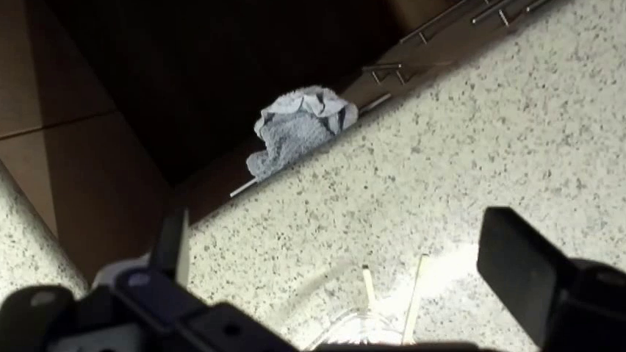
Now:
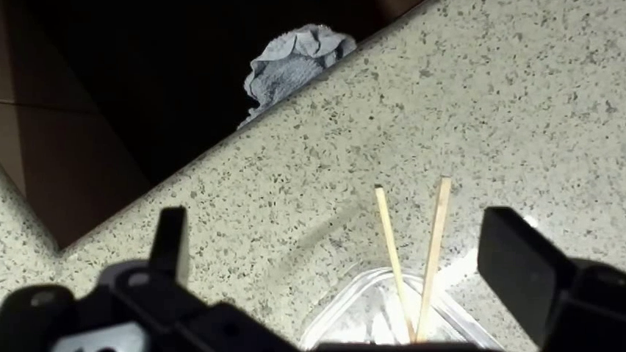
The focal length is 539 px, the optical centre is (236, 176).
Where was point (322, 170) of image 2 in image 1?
[320, 230]
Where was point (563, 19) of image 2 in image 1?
[543, 106]
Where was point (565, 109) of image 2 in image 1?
[539, 185]
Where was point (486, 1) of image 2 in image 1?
[474, 88]
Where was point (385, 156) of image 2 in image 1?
[376, 221]
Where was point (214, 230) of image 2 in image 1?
[223, 278]
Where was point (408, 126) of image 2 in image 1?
[398, 195]
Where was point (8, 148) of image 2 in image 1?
[39, 180]
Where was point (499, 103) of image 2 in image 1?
[480, 177]
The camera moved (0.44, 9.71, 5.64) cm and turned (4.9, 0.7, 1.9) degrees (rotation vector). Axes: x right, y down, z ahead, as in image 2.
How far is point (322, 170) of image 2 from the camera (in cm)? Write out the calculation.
Match in image 1: (320, 230)
Lens distortion: small
Corrected for the turn = (320, 230) rotated by (-4.9, -0.7, -1.9) degrees = (317, 274)
Disparity in y = 274 - 170 = 104 px
Pixels from centre = 274 - 176 = 98 px
Depth = (focal length * move down - pixels from centre * move ahead) / disparity = (539 * 9.71 - 98 * 5.64) / 104 = (5233.69 - 552.72) / 104 = 4680.97 / 104 = 45.0 cm
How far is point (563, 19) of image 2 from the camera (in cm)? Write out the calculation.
Match in image 1: (543, 106)
Lens distortion: small
Corrected for the turn = (543, 106) rotated by (-4.9, -0.7, -1.9) degrees = (530, 143)
Disparity in y = 143 - 19 = 124 px
Pixels from centre = 143 - 176 = -33 px
Depth = (focal length * move down - pixels from centre * move ahead) / disparity = (539 * 9.71 - (-33) * 5.64) / 124 = (5233.69 - (-186.12)) / 124 = 5419.81 / 124 = 43.7 cm
